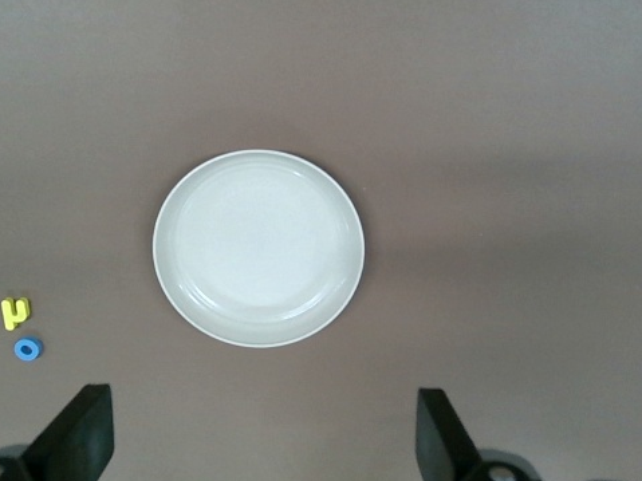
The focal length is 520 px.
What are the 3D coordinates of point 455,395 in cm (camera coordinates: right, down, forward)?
(14.4, 16.7, 57.4)

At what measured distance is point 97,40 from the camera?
44.1cm

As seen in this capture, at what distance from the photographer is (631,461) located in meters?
0.610

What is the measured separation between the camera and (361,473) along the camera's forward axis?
1.981 feet

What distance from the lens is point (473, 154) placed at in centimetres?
49.0

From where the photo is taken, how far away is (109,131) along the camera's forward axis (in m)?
0.467

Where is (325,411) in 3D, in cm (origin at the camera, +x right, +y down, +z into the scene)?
(0.4, 18.7, 57.7)

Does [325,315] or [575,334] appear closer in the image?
[325,315]

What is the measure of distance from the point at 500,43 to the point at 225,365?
41.5 cm

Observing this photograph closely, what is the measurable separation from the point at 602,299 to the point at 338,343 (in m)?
0.276

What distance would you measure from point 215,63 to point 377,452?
1.470 ft

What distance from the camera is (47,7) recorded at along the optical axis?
1.409ft

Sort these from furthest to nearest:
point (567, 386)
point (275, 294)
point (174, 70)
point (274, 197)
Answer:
1. point (567, 386)
2. point (275, 294)
3. point (274, 197)
4. point (174, 70)

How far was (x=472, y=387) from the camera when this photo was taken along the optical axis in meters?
0.572

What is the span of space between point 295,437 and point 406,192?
30.0 centimetres

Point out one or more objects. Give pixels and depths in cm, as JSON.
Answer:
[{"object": "beige plate", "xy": [258, 247], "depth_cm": 50.8}]

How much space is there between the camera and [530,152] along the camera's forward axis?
1.613 ft

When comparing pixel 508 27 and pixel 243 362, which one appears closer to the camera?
pixel 508 27
